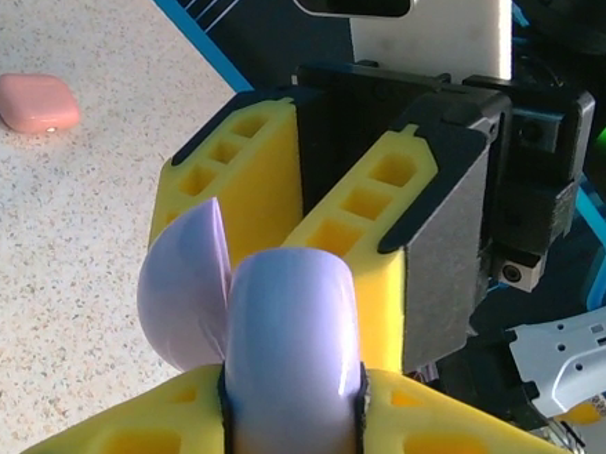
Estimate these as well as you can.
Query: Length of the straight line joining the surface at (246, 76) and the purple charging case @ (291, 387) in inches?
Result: Approx. 26.3 in.
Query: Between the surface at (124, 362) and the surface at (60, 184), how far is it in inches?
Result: Approx. 5.2 in.
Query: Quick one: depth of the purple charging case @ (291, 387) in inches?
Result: Approx. 2.9 in.
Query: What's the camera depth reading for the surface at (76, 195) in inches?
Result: Approx. 14.9 in.
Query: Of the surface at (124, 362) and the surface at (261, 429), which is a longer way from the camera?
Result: The surface at (124, 362).
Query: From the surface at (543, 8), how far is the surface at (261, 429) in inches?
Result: Approx. 6.7 in.
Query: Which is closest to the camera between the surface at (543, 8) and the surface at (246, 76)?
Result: The surface at (543, 8).
